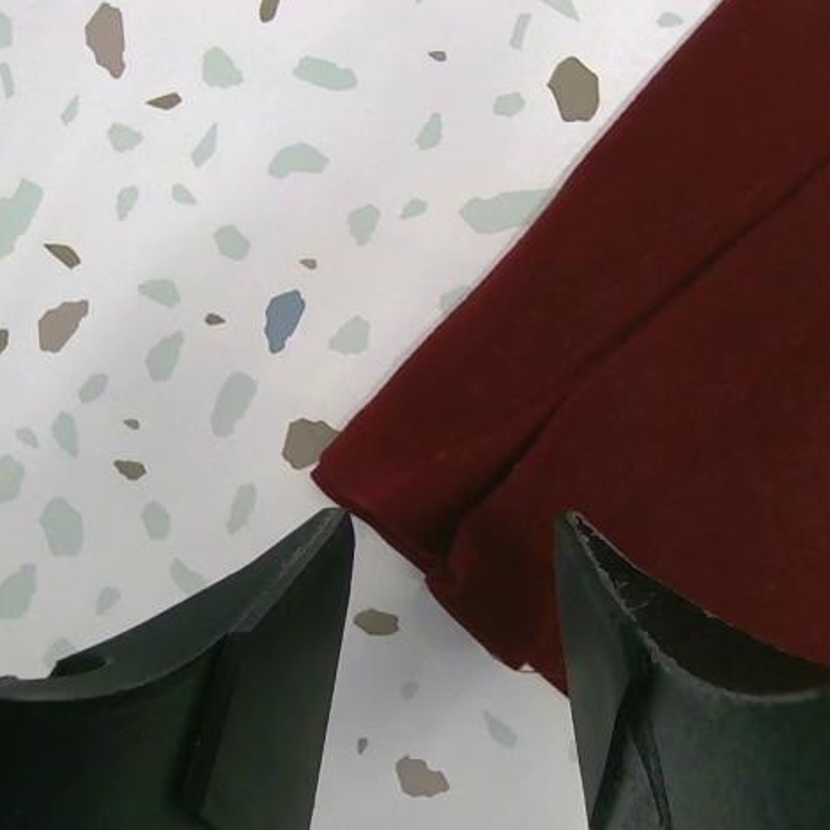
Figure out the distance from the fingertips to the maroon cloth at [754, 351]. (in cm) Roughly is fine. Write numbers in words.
Ten centimetres
